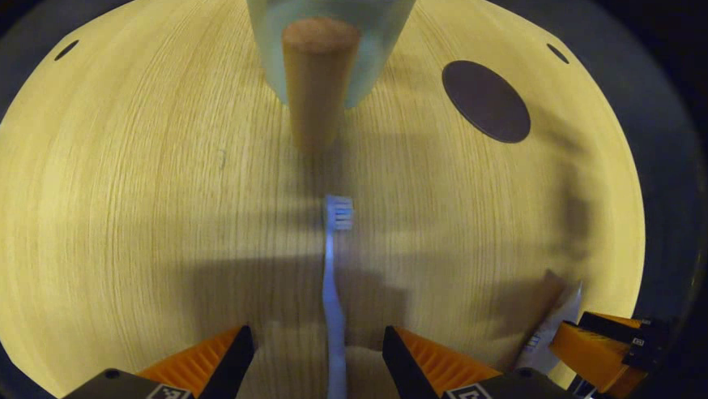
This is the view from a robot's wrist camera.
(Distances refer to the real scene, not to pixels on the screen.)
Query: Can you estimate how far the spot at pixel <181, 237> is from the spot at pixel <189, 83>? Reply in plain English.
Result: The distance separating the spot at pixel <189, 83> and the spot at pixel <181, 237> is roughly 15.0 centimeters.
Query: What depth would a depth sensor at the camera report for the spot at pixel <181, 237>? Reply in plain English.
Result: In this image, the depth of the spot at pixel <181, 237> is roughly 14.1 centimeters.
Query: What distance separates the spot at pixel <193, 148> from the camera? Reply in plain English.
Result: The spot at pixel <193, 148> has a depth from the camera of 15.5 centimeters.
Query: What is the depth value of the spot at pixel <189, 83>? Reply in plain English.
Result: Measured from the camera, the spot at pixel <189, 83> is 16.7 centimeters away.
